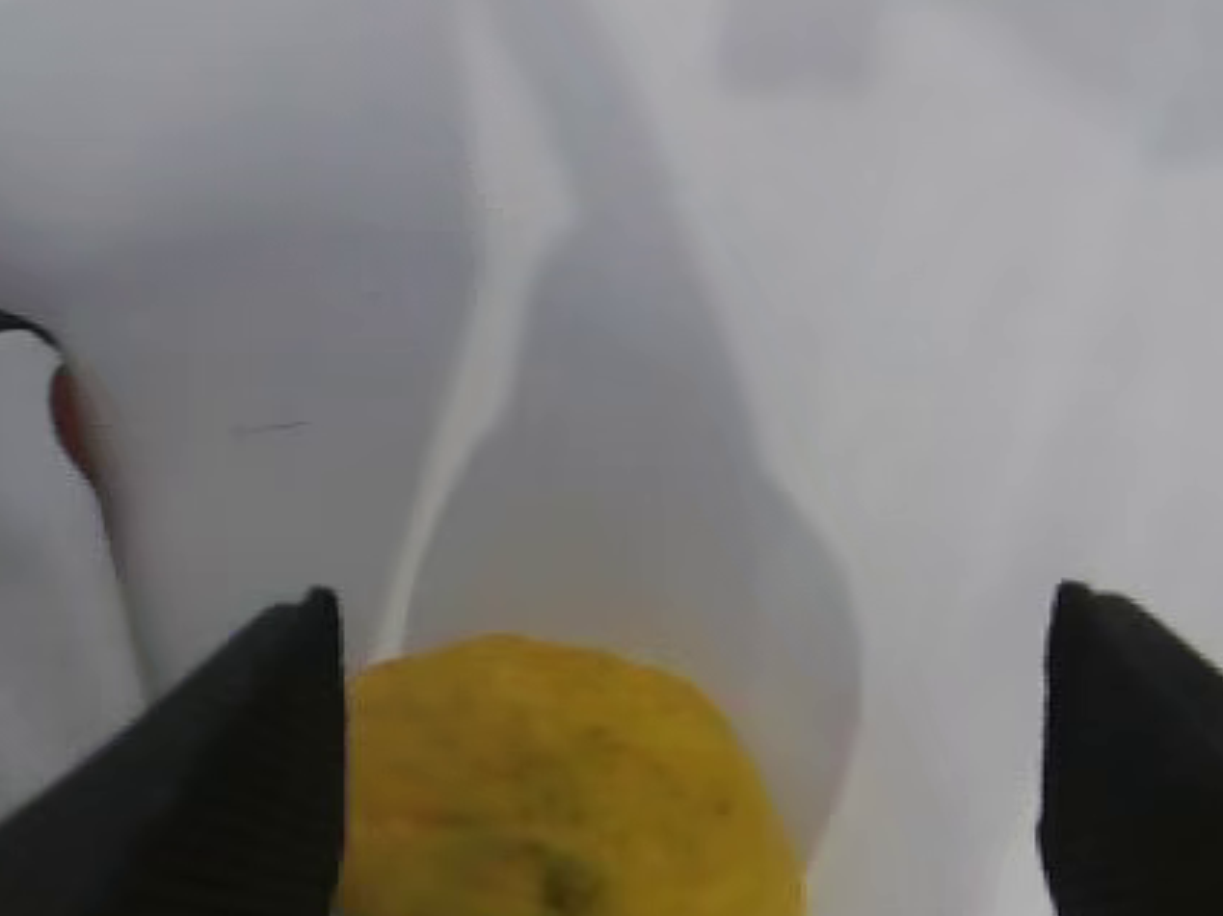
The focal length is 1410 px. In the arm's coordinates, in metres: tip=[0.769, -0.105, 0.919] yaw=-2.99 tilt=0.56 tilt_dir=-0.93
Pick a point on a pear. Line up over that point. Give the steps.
Pear: at (573, 868)
Going straight down, the gripper lands at: (867, 587)
Error right in the image ≈ -0.028 m
Error up in the image ≈ -0.030 m
Image right, in the arm's axes = (cos(yaw), sin(yaw)) = (cos(-2.99), sin(-2.99)) = (-0.989, -0.151)
Image up, in the arm's axes = (-sin(yaw), cos(yaw)) = (0.151, -0.989)
Move = error right × image right + error up × image up = -0.028 × (-0.989, -0.151) + (-0.030) × (0.151, -0.989) = (0.023, 0.034) m
Goal = tip + move = (0.769, -0.105) + (0.023, 0.034) = (0.792, -0.071) m
Distance to move = √(0.023² + 0.034²) = 0.041 m
Lined up to begin with (within 0.02 m)? 0.041 ≥ 0.02, so no
